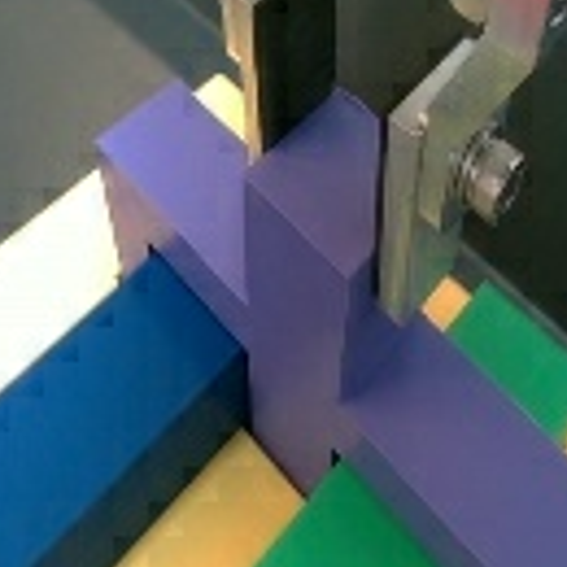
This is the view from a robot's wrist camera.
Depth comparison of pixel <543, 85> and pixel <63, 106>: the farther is pixel <63, 106>.
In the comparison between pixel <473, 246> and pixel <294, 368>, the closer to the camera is pixel <294, 368>.
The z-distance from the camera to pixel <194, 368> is 0.18 metres.
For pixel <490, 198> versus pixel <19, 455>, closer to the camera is pixel <490, 198>.
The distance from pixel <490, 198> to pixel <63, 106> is 0.29 metres.
